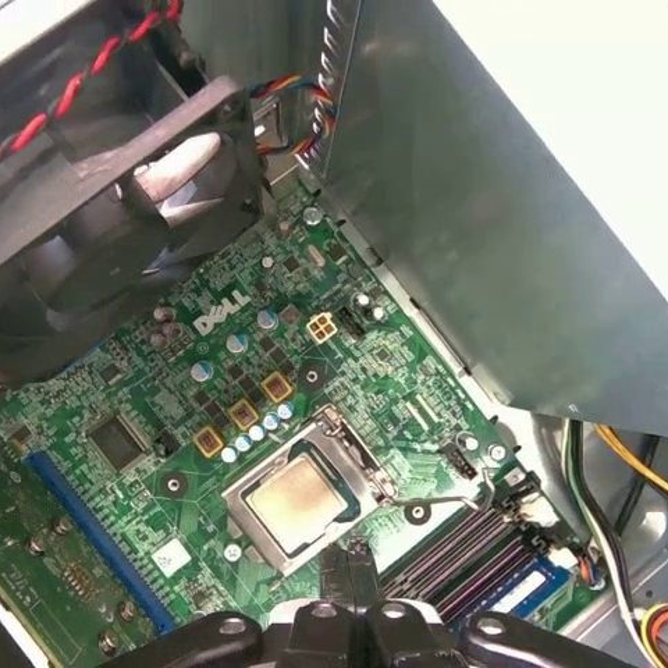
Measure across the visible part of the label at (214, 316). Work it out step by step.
Actual size ≈ 2.5 cm
Opposite edges: (196, 330), (243, 295)
Size in the image = sqrt((243 - 196)^2 + (330 - 295)^2) = 59 px
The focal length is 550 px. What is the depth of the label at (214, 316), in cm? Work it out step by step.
Distance from the camera = focal length * actual size / size in the image = 550 * 2.5 / 59 = 23.3 cm
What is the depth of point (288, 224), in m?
0.234
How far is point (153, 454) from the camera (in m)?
0.235
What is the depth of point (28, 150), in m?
0.096
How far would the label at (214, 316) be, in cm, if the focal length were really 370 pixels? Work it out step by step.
Distance from the camera = focal length * actual size / size in the image = 370 * 2.5 / 59 = 15.7 cm
